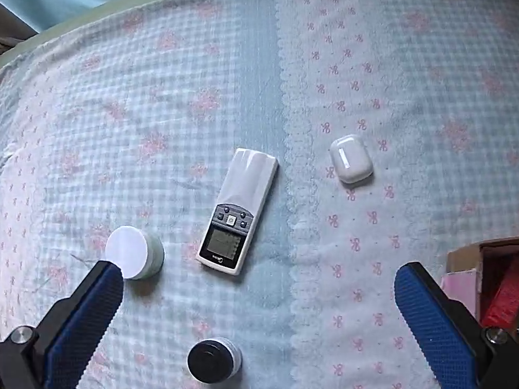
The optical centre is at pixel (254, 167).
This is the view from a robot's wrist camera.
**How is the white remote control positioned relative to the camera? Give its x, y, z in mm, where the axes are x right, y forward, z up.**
(-14, 400, -17)

